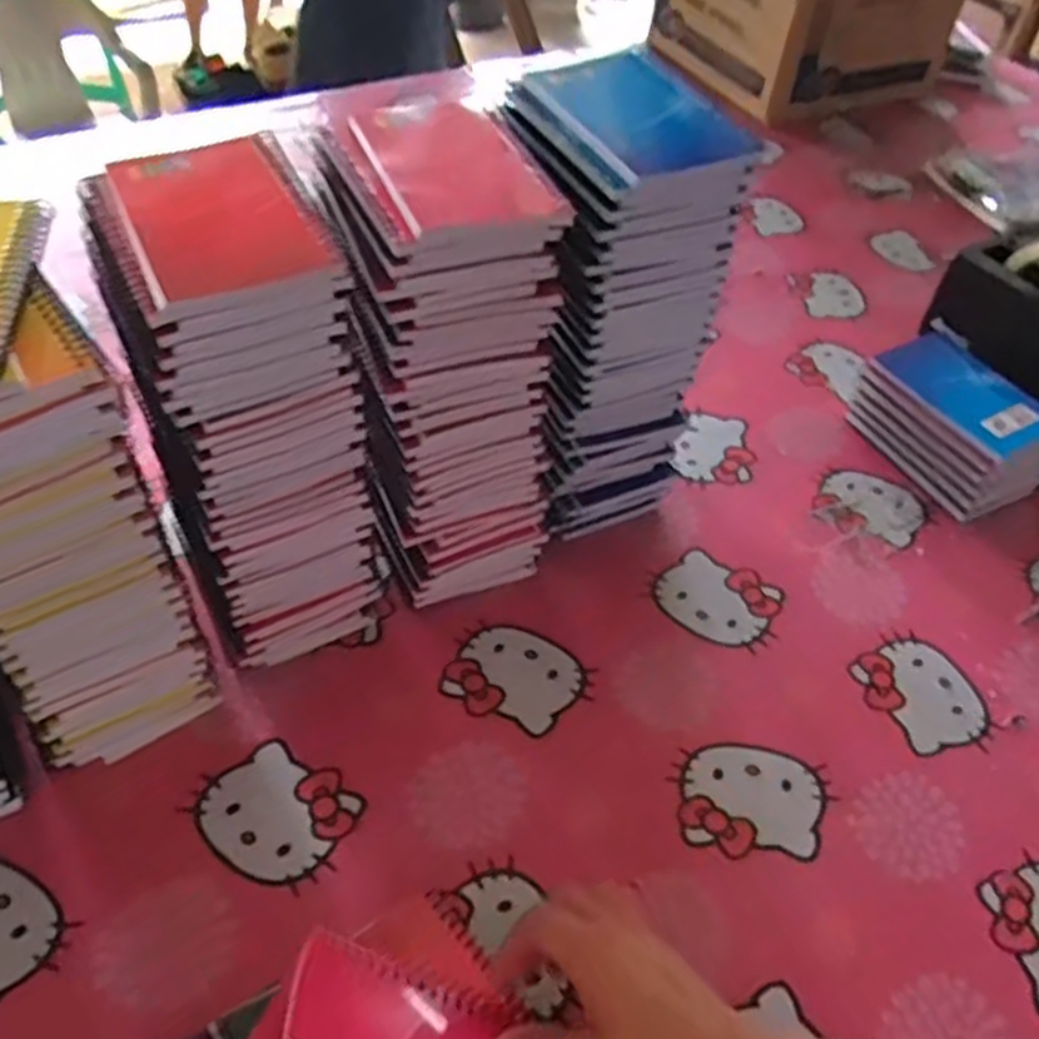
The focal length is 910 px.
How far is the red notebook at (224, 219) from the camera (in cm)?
42.9
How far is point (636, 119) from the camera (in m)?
0.498
